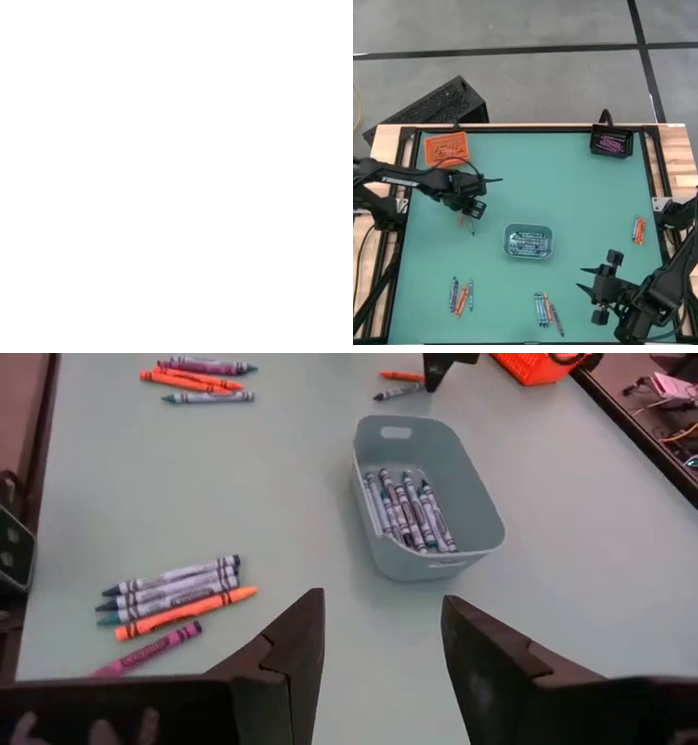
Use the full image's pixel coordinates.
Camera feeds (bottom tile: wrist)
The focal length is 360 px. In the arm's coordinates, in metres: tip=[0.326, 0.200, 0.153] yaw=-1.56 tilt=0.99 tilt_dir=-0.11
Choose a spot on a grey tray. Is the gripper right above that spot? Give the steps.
Grey tray: pixel (480, 529)
Spot straight below the gripper: (330, 709)
Error right in the image ~ 0.119 m
Error up in the image ~ 0.144 m
Image right, in the arm's axes = (cos(yaw), sin(yaw)) = (cos(-1.56), sin(-1.56)) = (0.011, -1.000)
Image up, in the arm's axes = (-sin(yaw), cos(yaw)) = (1.000, 0.011)
Move = error right * image right + error up * image up = 0.119 * (0.011, -1.000) + 0.144 * (1.000, 0.011) = (0.145, -0.117) m
Goal = tip + move = (0.326, 0.200) + (0.145, -0.117) = (0.471, 0.083) m
Distance to move = sqrt(0.145**2 + (-0.117)**2) = 0.186 m
Lined up (within 0.02 m)? 0.186 >= 0.02, so no
